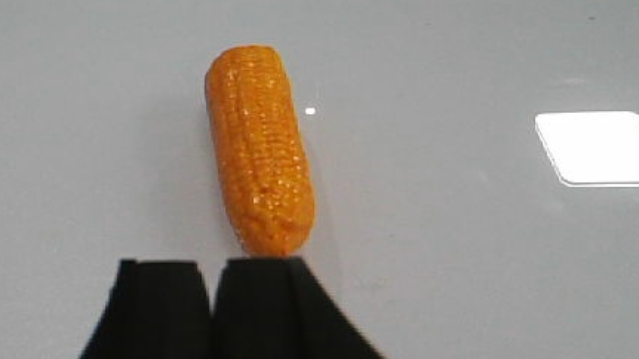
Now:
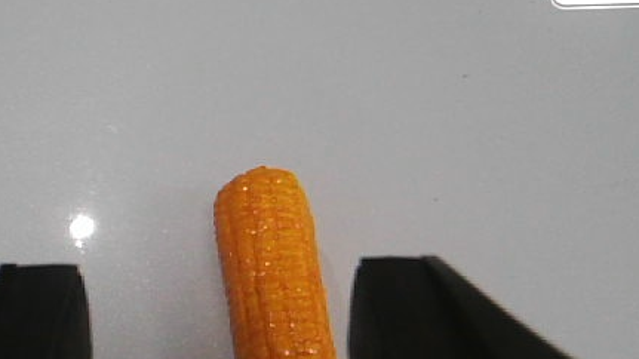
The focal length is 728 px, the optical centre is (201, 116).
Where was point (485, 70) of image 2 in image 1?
[445, 18]
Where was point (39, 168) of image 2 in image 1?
[55, 85]
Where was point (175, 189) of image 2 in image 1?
[173, 94]
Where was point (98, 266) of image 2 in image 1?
[102, 141]
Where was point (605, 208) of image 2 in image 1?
[552, 94]
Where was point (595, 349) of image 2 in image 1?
[544, 179]
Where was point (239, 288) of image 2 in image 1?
[222, 112]
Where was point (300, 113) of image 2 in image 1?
[284, 47]
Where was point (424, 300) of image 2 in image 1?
on the gripper
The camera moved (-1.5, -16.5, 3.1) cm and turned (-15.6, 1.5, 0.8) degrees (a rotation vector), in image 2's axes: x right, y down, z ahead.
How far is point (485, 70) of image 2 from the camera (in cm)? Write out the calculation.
In image 1: (445, 18)
Lens distortion: small
Corrected for the turn = (445, 18) rotated by (15.6, -1.5, -0.8) degrees = (439, -199)
Disparity in y = -199 − 70 = -269 px
Pixels from centre = -199 − 116 = -315 px
Depth = (focal length × move down − pixels from centre × move ahead) / disparity = (728 × (-16.5) − (-315) × 3.1) / (-269) = (-12012 − (-976.5)) / (-269) = -11035.5 / (-269) = 41.0 cm
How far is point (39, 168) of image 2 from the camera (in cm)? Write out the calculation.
In image 1: (55, 85)
Lens distortion: small
Corrected for the turn = (55, 85) rotated by (15.6, -1.5, -0.8) degrees = (25, -120)
Disparity in y = -120 − 168 = -288 px
Pixels from centre = -120 − 116 = -236 px
Depth = (focal length × move down − pixels from centre × move ahead) / disparity = (728 × (-16.5) − (-236) × 3.1) / (-288) = (-12012 − (-731.6)) / (-288) = -11280.4 / (-288) = 39.2 cm
